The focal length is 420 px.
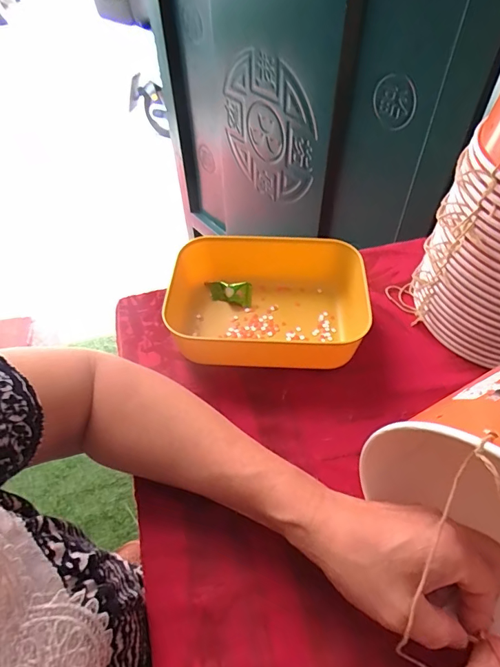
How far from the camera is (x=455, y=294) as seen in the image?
1.302 feet

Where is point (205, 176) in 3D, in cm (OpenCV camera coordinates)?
(-12.0, -42.2, 113.0)

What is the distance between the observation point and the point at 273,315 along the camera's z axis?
459 mm

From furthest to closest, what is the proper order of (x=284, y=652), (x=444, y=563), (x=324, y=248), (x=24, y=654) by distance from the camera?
(x=324, y=248)
(x=284, y=652)
(x=444, y=563)
(x=24, y=654)

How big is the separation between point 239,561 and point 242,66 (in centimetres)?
80.6

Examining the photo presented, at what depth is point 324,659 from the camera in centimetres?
27.3

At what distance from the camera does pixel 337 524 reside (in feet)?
0.842

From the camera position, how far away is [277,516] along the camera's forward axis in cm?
26.8

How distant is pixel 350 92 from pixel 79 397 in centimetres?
56.3

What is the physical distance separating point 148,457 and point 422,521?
188 mm

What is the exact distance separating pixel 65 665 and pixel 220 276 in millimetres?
356

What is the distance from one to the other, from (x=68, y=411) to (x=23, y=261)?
28.4 cm

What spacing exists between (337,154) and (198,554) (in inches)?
25.03

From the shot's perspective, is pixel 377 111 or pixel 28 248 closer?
pixel 28 248

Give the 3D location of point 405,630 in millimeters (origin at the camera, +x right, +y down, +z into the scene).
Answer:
(87, 165, 233)

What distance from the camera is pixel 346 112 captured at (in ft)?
2.084

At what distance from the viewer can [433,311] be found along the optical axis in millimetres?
428

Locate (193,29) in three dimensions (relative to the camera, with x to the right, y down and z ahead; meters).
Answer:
(-0.118, -0.634, 0.875)

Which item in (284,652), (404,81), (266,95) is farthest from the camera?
(266,95)

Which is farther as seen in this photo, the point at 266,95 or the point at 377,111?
the point at 266,95

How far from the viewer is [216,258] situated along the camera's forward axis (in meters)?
0.462

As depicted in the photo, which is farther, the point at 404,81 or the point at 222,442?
the point at 404,81

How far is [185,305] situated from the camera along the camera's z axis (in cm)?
44.4
